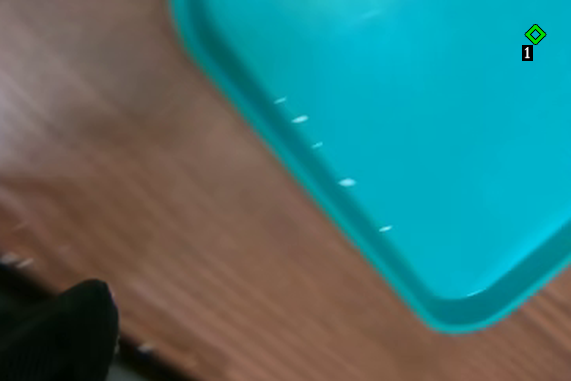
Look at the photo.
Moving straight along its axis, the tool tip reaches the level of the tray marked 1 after 8.0 inches.
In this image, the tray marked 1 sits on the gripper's right.
